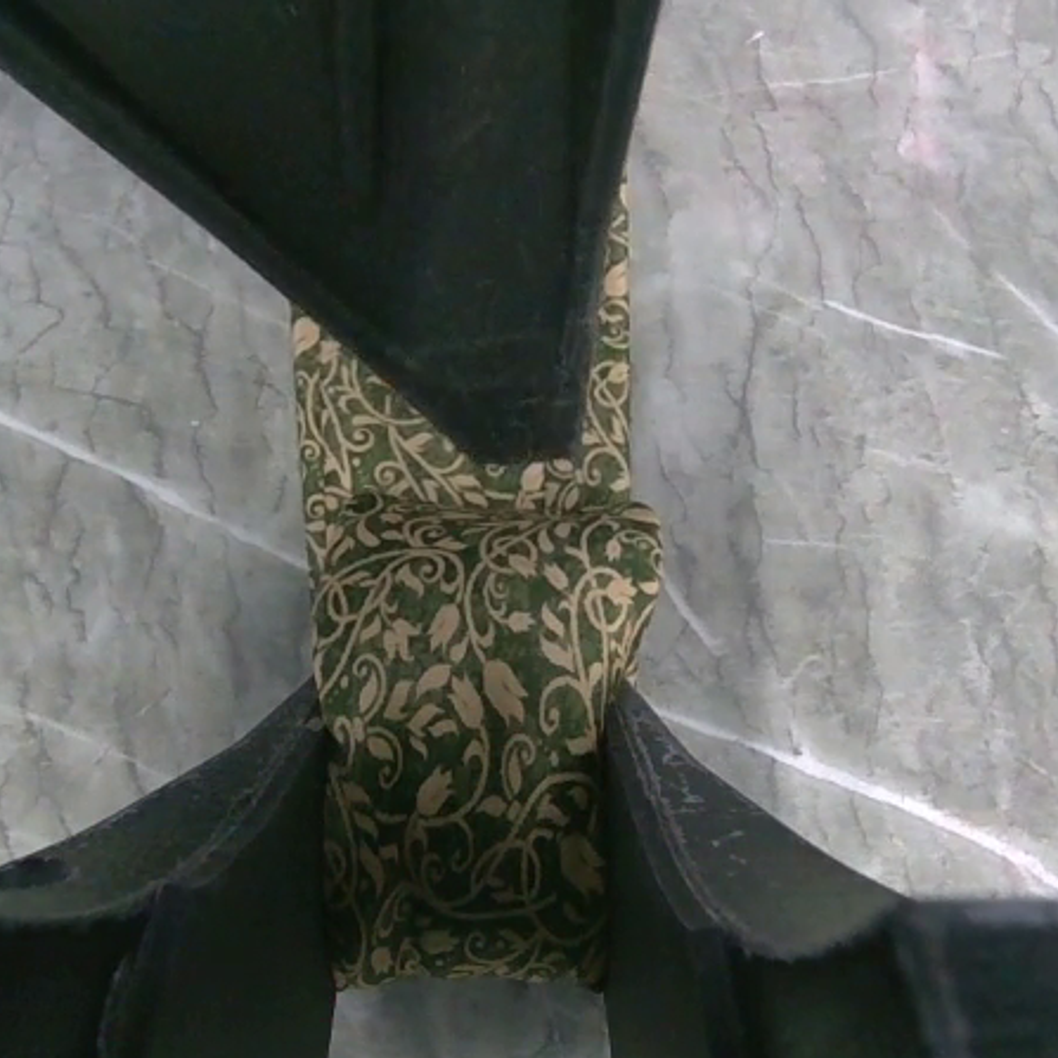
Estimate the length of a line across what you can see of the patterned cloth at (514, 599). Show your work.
True size ≈ 4.3 cm
Opposite edges: (316, 611), (659, 591)
Size in the image = √((659 − 316)² + (611 − 591)²) = 344 px
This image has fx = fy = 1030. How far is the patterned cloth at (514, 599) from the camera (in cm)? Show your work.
Depth = focal length × true size ÷ size in the image = 1030 × 4.3 ÷ 344 = 12.9 cm
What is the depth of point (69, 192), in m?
0.175
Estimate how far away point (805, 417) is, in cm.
17.2
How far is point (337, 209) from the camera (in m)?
0.091
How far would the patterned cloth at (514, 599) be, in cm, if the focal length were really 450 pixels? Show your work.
Depth = focal length × true size ÷ size in the image = 450 × 4.3 ÷ 344 = 5.6 cm
